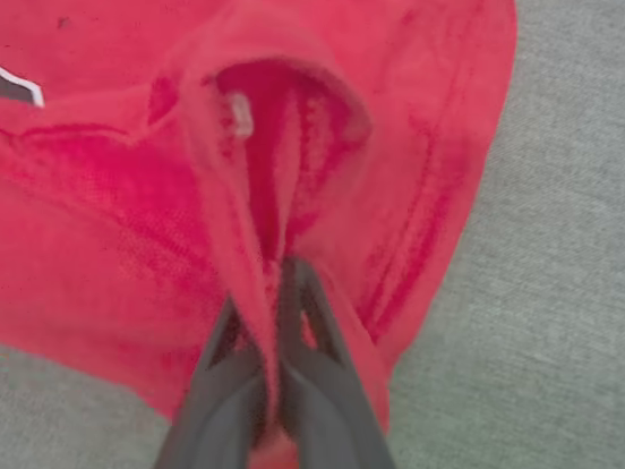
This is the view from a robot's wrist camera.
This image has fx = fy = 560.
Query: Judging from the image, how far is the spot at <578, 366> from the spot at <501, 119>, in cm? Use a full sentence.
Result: The actual distance between the spot at <578, 366> and the spot at <501, 119> is close to 7.8 cm.
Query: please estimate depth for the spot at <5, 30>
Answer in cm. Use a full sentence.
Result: Relative to the camera, the spot at <5, 30> sits at a depth of 18.4 cm.
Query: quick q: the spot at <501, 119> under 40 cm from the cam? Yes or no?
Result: Yes.
